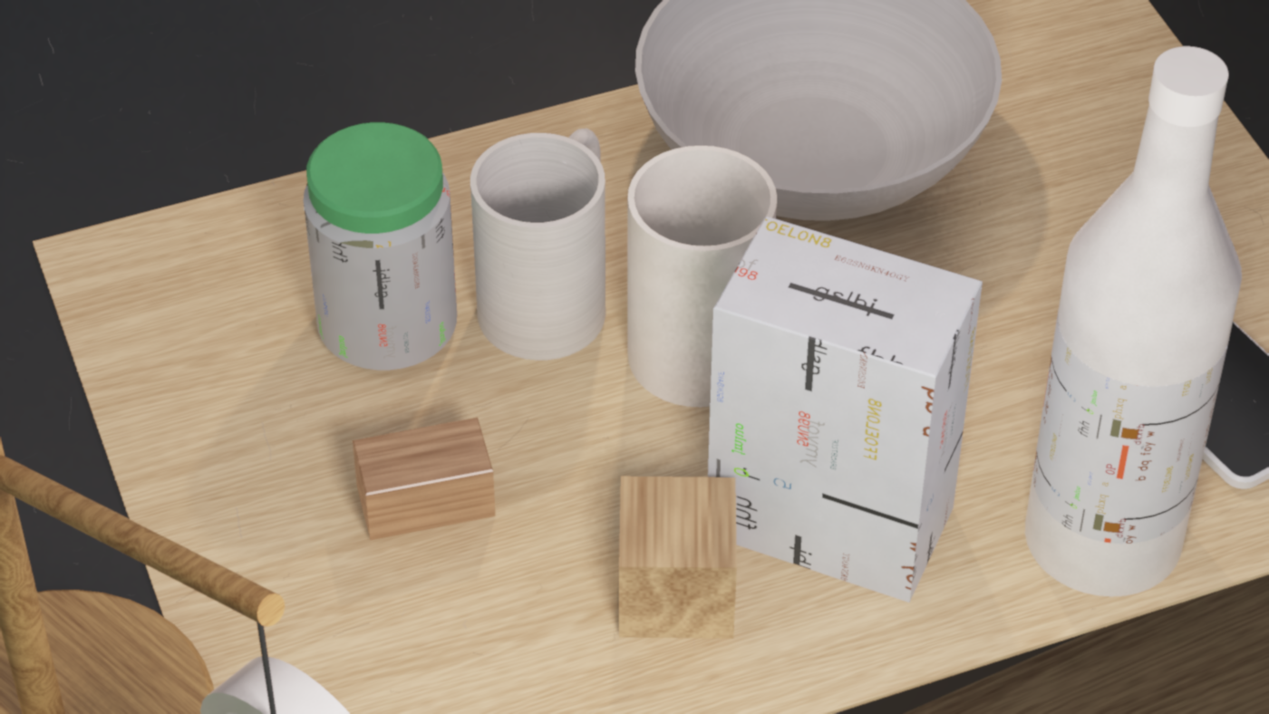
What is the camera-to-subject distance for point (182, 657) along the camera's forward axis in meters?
1.380

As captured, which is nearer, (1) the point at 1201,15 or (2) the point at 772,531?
(2) the point at 772,531

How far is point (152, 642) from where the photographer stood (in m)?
1.385

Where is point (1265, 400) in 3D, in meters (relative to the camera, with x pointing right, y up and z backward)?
(0.315, -0.021, -1.495)

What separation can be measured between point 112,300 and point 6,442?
10.4 centimetres

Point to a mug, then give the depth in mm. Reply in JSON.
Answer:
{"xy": [540, 263], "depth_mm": 1471}

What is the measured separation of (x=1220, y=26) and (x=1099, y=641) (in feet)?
2.159

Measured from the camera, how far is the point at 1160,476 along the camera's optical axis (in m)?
1.359

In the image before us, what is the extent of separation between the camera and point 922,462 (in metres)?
1.343

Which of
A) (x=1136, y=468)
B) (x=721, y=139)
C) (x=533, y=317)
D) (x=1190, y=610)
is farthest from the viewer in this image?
(x=1190, y=610)

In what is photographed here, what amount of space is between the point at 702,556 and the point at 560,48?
418 millimetres

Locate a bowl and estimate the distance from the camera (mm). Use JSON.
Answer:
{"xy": [824, 92], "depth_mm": 1650}

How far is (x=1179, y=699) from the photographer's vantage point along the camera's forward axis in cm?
218.8

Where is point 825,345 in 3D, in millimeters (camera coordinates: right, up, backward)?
(84, 5, -1315)

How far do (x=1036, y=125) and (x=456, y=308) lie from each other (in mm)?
346

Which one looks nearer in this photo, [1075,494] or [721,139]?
[1075,494]

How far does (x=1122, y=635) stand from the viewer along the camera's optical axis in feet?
7.305

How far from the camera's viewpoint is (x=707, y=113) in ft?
5.342

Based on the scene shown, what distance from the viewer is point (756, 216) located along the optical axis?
1478 millimetres
